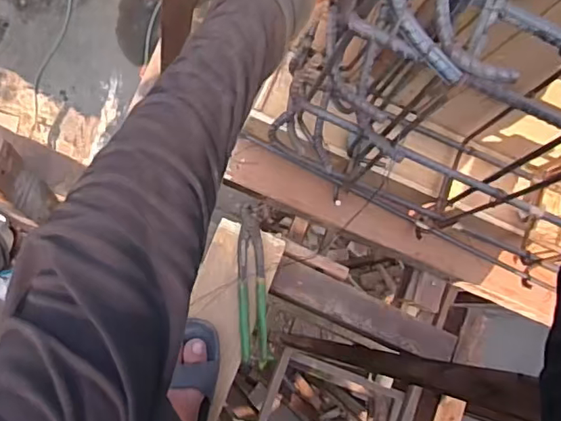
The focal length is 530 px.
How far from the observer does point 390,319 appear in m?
0.783

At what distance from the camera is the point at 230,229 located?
75.3 cm

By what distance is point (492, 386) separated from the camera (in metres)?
0.580

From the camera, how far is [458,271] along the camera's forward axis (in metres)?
0.935

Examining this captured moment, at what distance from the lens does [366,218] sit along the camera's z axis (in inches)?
34.86

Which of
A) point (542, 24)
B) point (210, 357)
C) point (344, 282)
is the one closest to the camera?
point (542, 24)

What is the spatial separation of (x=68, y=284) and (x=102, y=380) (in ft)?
0.168

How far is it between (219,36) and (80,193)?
5.50 inches

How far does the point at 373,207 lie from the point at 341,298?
18.6 cm

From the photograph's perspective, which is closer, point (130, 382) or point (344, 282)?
point (130, 382)

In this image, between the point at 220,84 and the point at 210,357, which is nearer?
the point at 220,84

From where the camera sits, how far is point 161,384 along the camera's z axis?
0.280 metres

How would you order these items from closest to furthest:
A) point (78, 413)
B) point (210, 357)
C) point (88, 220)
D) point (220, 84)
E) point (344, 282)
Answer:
point (78, 413), point (88, 220), point (220, 84), point (210, 357), point (344, 282)

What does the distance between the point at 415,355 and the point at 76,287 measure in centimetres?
62.5

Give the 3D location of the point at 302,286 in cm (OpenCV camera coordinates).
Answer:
(3.2, 11.2, 77.1)

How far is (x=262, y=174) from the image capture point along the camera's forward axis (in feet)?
2.877

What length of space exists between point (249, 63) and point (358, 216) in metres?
0.554

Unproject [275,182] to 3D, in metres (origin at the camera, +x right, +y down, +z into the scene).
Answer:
(-0.010, -0.044, 0.878)

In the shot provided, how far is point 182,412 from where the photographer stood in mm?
637

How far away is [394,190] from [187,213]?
0.579 meters

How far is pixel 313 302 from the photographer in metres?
0.773

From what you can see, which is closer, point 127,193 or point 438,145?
point 127,193

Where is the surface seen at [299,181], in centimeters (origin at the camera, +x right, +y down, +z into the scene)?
(3.0, -4.6, 87.8)
